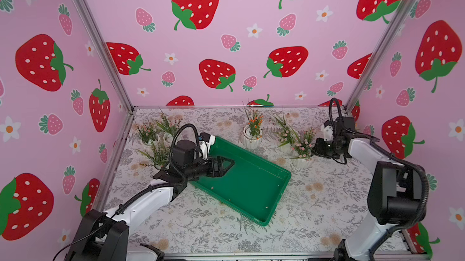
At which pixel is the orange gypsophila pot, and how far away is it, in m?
(252, 133), 1.043 m
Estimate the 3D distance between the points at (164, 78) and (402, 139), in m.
1.061
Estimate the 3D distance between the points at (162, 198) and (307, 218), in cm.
56.9
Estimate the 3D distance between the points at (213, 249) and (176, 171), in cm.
34.9
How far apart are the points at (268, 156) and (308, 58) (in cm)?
48.8
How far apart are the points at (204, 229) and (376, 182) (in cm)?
58.7
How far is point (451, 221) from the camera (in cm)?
69.7
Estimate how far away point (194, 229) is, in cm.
84.4
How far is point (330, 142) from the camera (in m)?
0.849
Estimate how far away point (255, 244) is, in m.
0.812
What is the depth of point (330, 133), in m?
0.896
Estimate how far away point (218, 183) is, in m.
0.905
